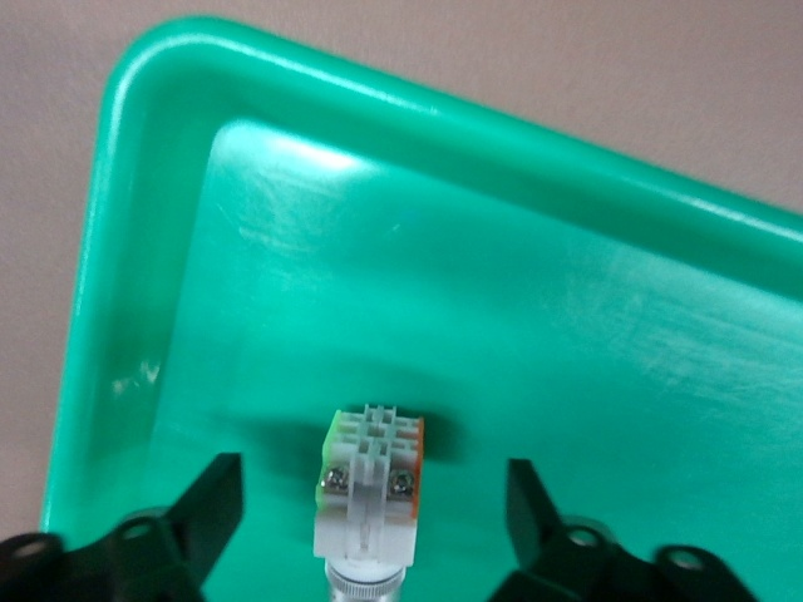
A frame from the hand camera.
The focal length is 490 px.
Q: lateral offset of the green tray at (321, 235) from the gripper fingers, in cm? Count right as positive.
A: -1.7
